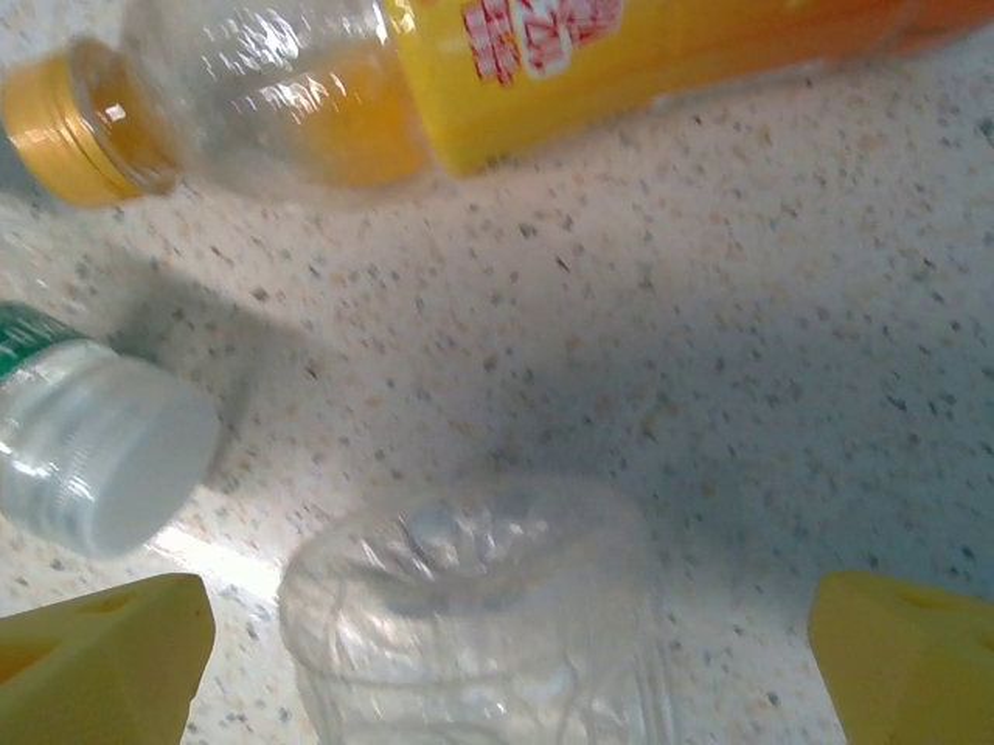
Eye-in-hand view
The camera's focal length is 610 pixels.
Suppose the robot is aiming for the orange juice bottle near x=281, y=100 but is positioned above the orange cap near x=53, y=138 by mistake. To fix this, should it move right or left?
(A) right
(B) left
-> A
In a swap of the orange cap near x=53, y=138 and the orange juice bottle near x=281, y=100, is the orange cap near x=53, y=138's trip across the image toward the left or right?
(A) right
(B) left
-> A
